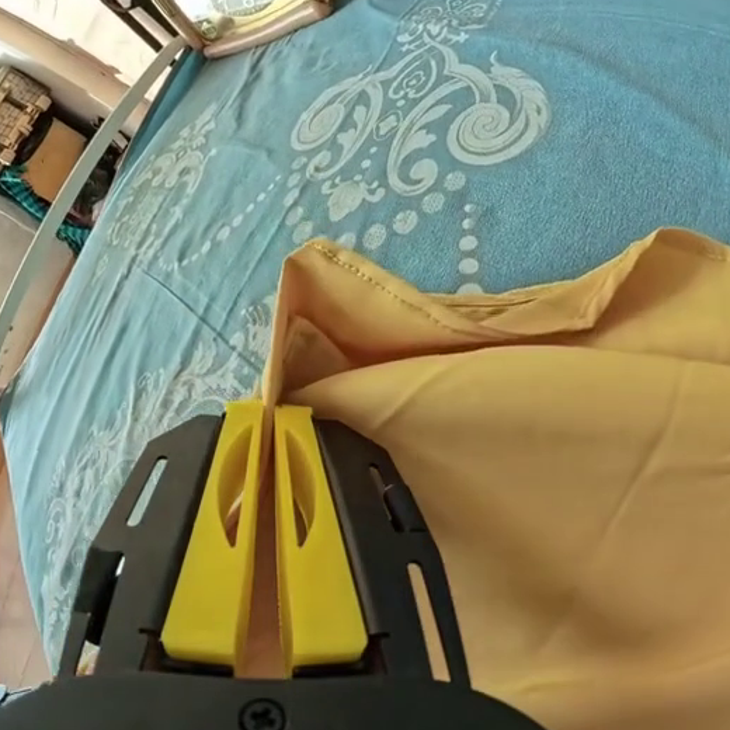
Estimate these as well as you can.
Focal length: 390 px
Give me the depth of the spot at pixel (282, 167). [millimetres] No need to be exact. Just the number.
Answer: 386
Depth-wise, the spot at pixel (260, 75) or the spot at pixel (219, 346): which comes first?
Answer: spot at pixel (219, 346)
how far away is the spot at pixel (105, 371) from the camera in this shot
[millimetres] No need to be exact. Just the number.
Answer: 446
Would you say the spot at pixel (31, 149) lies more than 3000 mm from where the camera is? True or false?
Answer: False.
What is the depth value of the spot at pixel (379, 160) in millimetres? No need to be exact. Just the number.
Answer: 312
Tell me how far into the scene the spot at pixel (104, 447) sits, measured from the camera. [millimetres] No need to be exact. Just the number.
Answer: 381
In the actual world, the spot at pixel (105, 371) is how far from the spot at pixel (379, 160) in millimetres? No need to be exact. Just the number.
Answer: 420
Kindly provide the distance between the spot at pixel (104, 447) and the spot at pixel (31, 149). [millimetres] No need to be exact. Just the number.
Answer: 2206
